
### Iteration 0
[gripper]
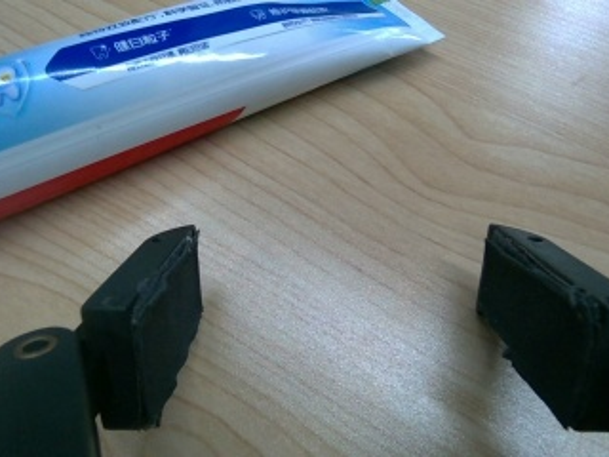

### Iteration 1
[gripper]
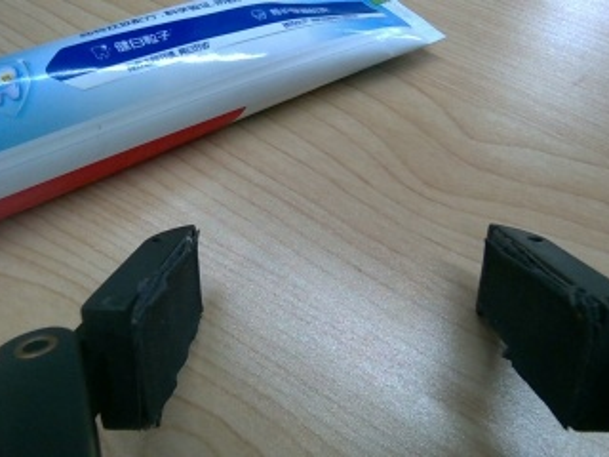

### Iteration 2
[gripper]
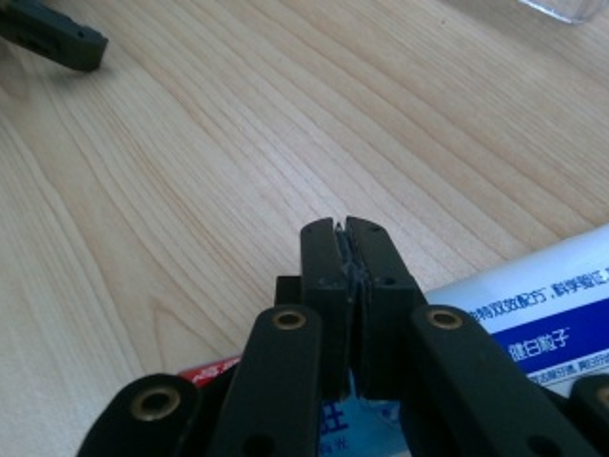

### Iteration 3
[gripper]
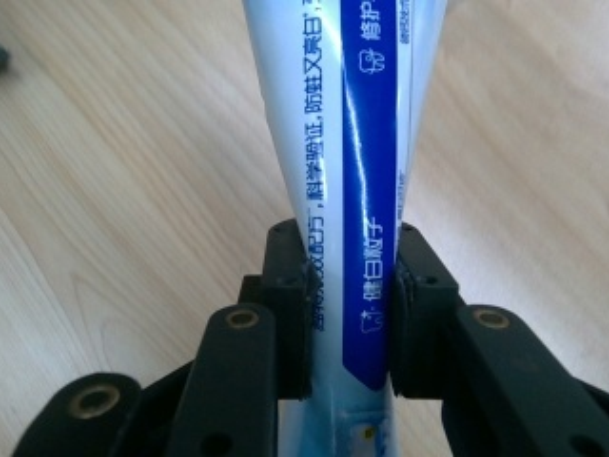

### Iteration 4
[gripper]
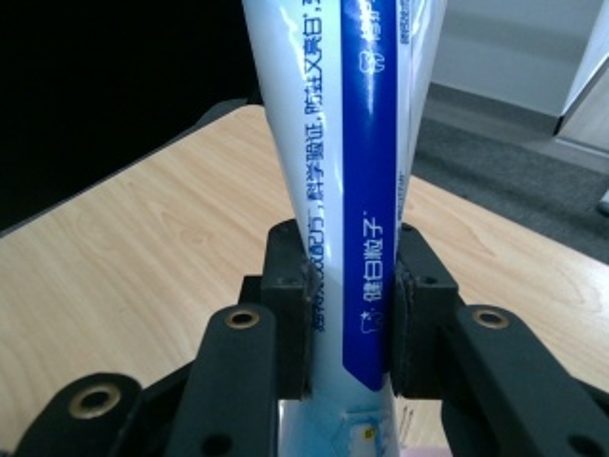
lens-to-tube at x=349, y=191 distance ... 7.6 cm
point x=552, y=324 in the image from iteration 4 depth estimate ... 29.8 cm
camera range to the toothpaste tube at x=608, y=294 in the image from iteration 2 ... 10.3 cm
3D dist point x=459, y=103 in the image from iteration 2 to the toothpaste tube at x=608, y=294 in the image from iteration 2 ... 9.3 cm
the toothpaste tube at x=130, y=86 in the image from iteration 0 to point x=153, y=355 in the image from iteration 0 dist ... 7.5 cm
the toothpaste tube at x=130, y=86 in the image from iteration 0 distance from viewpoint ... 10.9 cm
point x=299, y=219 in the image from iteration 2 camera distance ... 15.6 cm
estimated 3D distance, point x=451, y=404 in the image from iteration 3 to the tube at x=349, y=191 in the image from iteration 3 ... 4.2 cm
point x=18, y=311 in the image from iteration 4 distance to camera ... 35.6 cm
